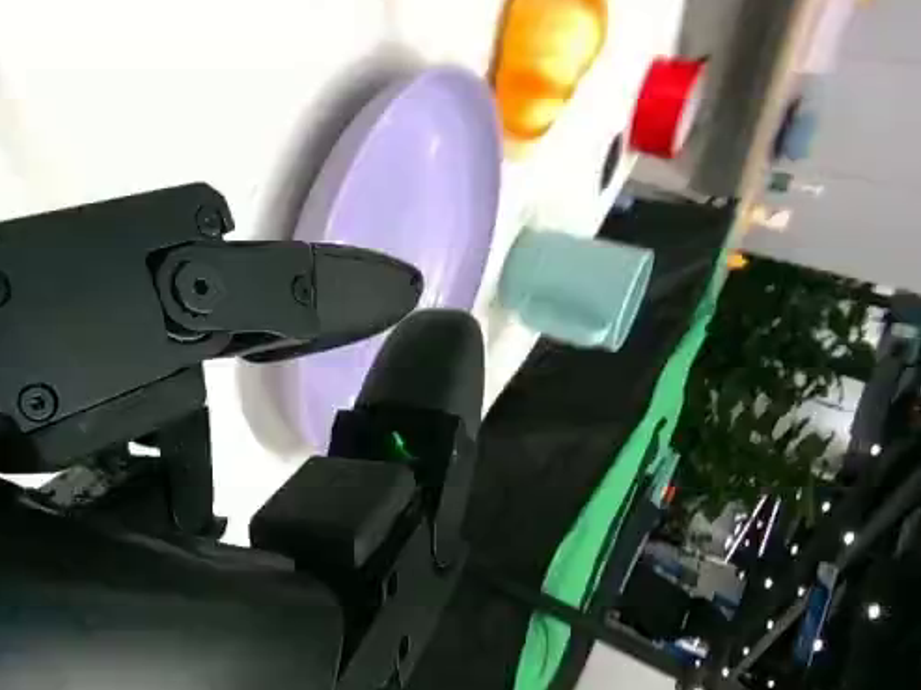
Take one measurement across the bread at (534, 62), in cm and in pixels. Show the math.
Physical span ~ 5.8 cm
Endpoints: (491, 62), (593, 62)
Span in pixels = 593 - 491 = 102 px
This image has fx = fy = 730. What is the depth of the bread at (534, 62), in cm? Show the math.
Distance from the camera = focal length * physical span / span in pixels = 730 * 5.8 / 102 = 41.5 cm
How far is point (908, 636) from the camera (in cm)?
500.8
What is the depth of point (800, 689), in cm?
525.2
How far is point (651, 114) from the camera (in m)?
0.730
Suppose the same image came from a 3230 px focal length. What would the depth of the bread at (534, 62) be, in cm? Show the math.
Distance from the camera = focal length * physical span / span in pixels = 3230 * 5.8 / 102 = 183.7 cm
